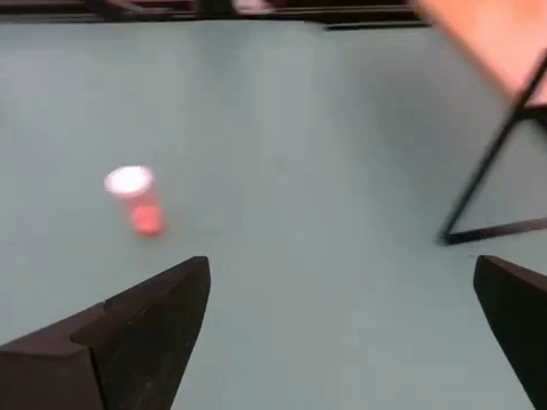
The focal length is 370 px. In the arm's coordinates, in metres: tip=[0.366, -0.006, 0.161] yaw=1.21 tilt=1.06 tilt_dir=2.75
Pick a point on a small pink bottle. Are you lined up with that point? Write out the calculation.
Small pink bottle: at (130, 180)
Where the gripper would land if it went straight down: (307, 401)
Gap right in the image ≈ -0.132 m
Gap up in the image ≈ 0.129 m
Image right, in the arm's axes = (cos(yaw), sin(yaw)) = (cos(1.21), sin(1.21)) = (0.353, 0.936)
Image up, in the arm's axes = (-sin(yaw), cos(yaw)) = (-0.936, 0.353)
Move = gap right × image right + gap up × image up = -0.132 × (0.353, 0.936) + 0.129 × (-0.936, 0.353) = (-0.167, -0.078) m
New position = tip + move = (0.366, -0.006) + (-0.167, -0.078) = (0.199, -0.084) m
Length of the move = √((-0.167)² + (-0.078)²) = 0.184 m
Lined up (within 0.02 m)? 0.184 ≥ 0.02, so no
